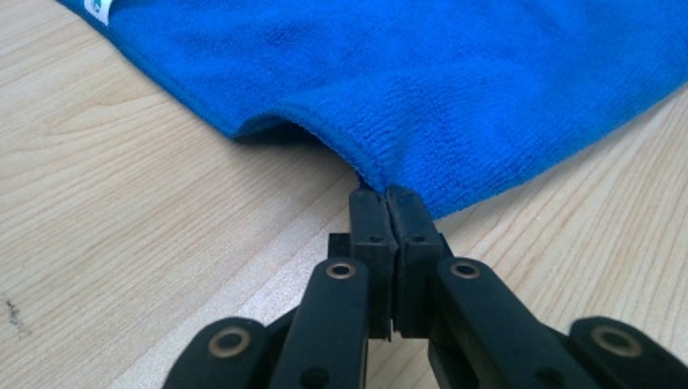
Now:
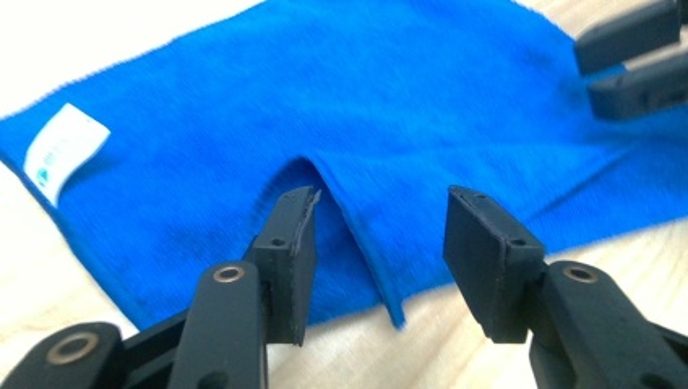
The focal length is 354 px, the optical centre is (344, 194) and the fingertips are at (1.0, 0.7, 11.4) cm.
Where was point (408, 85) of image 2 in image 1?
out of view
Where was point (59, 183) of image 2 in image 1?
[108, 6]
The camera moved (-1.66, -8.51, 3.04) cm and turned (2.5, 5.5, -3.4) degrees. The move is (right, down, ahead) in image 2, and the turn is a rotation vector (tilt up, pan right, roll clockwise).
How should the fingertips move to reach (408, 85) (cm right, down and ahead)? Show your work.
In image 1: out of view, so can't triangulate
Estimated depth: about 19.3 cm
Right of the camera = (x - centre x) * depth / focal length = (408 - 344) * 19.3 / 354 = 3.5 cm
Down from the camera = (y - centre y) * depth / focal length = (85 - 194) * 19.3 / 354 = -5.9 cm
From the fingertips = (right, down, depth) - fingertips = (3.5, -5.9, 19.3) - (1.0, 0.7, 11.4) = (2.5, -6.6, 7.9) cm
Is that point where the fingertips would close? no
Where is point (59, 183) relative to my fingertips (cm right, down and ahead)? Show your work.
In image 1: (108, 6)
Lens distortion: small
Without the rotation = (108, 6) rotated by (-2.5, -5.5, 3.4) degrees = (74, -2)
Disparity in y = -2 - 183 = -185 px
Pixels from centre = -2 - 194 = -196 px
Depth = (focal length * move down - pixels from centre * move ahead) / disparity = (354 * (-8.51) - (-196) * 3.04) / (-185) = (-3012.54 - (-595.84)) / (-185) = -2416.7 / (-185) = 13.1 cm
Right of the camera = (x - centre x) * depth / focal length = (59 - 344) * 13.1 / 354 = -10.5 cm
Down from the camera = (y - centre y) * depth / focal length = (183 - 194) * 13.1 / 354 = -0.4 cm
From the fingertips = (right, down, depth) - fingertips = (-10.5, -0.4, 13.1) - (1.0, 0.7, 11.4) = (-11.5, -1.1, 1.7) cm
Is that point where the fingertips would close? no
